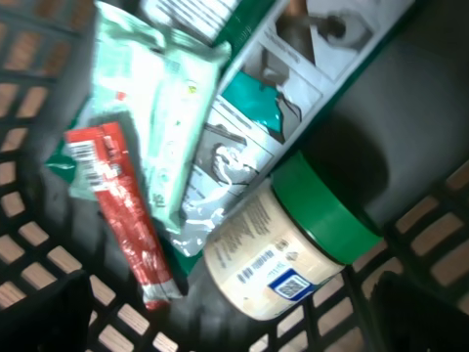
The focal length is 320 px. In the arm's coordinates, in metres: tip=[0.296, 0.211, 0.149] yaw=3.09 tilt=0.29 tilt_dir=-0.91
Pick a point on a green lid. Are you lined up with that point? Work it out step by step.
Green lid: at (339, 233)
Where the gripper would land: (256, 206)
Error right in the picture ≈ 0.041 m
Error up in the picture ≈ -0.006 m
Picture right, in the arm's axes = (cos(yaw), sin(yaw)) = (cos(3.09), sin(3.09)) = (-0.999, 0.052)
Picture up, in the arm's axes = (-sin(yaw), cos(yaw)) = (-0.052, -0.999)
Move = error right * picture right + error up * picture up = 0.041 * (-0.999, 0.052) + (-0.006) * (-0.052, -0.999) = (-0.041, 0.008) m
Target = tip + move = (0.296, 0.211) + (-0.041, 0.008) = (0.255, 0.219) m
Length of the move = sqrt((-0.041)^2 + 0.008^2) = 0.042 m
Lined up (within 0.02 m)? 0.042 >= 0.02, so no
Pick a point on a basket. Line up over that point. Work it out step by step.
Basket: at (9, 235)
Where the gripper would land: (256, 206)
Error right in the picture ≈ -0.181 m
Error up in the picture ≈ -0.042 m
Picture right, in the arm's axes = (cos(yaw), sin(yaw)) = (cos(3.09), sin(3.09)) = (-0.999, 0.052)
Picture up, in the arm's axes = (-sin(yaw), cos(yaw)) = (-0.052, -0.999)
Move = error right * picture right + error up * picture up = -0.181 * (-0.999, 0.052) + (-0.042) * (-0.052, -0.999) = (0.183, 0.033) m
Target = tip + move = (0.296, 0.211) + (0.183, 0.033) = (0.479, 0.244) m
Length of the move = sqrt(0.183^2 + 0.033^2) = 0.186 m
Already lined up (within 0.02 m)? 0.186 >= 0.02, so no
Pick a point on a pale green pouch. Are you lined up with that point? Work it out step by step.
Pale green pouch: at (193, 60)
Where the gripper would land: (256, 206)
Error right in the picture ≈ -0.041 m
Error up in the picture ≈ 0.077 m
Picture right, in the arm's axes = (cos(yaw), sin(yaw)) = (cos(3.09), sin(3.09)) = (-0.999, 0.052)
Picture up, in the arm's axes = (-sin(yaw), cos(yaw)) = (-0.052, -0.999)
Move = error right * picture right + error up * picture up = -0.041 * (-0.999, 0.052) + 0.077 * (-0.052, -0.999) = (0.037, -0.079) m
Target = tip + move = (0.296, 0.211) + (0.037, -0.079) = (0.333, 0.132) m
Length of the move = sqrt(0.037^2 + (-0.079)^2) = 0.087 m
Lined up (within 0.02 m)? 0.087 >= 0.02, so no
